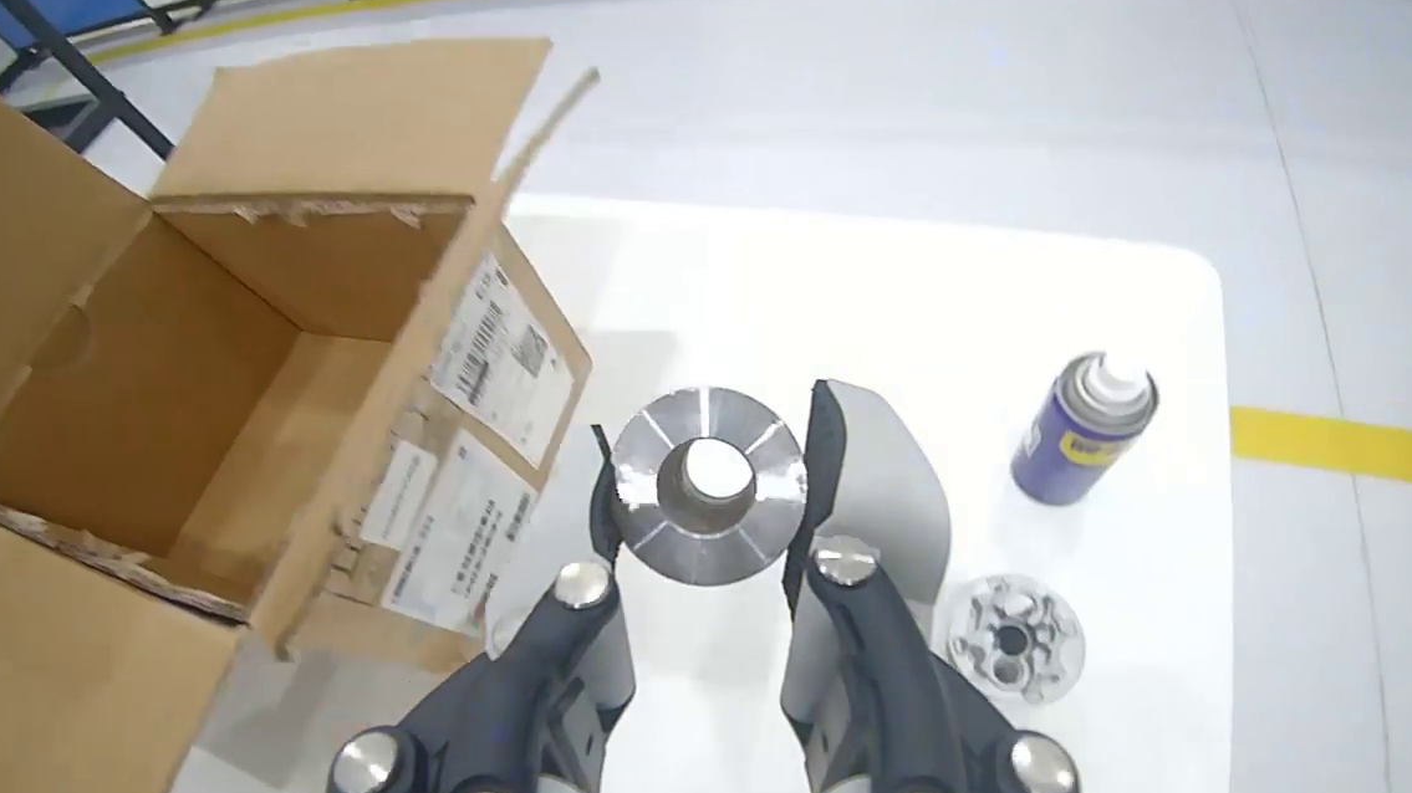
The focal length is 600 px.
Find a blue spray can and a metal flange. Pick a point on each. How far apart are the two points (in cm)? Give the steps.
Blue spray can: at (1084, 430), depth ≈ 27.1 cm
Metal flange: at (1014, 638), depth ≈ 26.4 cm
Difference across the image ≈ 9.9 cm
Depth difference = 27.1 - 26.4 = 0.7 cm
Straight-line distance = √(difference across the image² + depth difference²) = √(9.9² + 0.7²) = 9.9 cm
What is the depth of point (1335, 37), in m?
1.328
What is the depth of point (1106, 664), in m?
0.298
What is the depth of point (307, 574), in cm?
20.4
